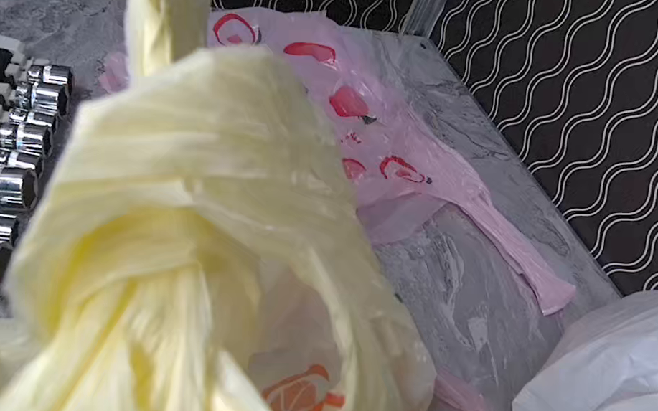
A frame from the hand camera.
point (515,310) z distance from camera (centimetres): 46.7
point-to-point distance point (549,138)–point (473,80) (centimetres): 17.0
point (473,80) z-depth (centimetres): 77.2
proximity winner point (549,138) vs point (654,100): point (654,100)
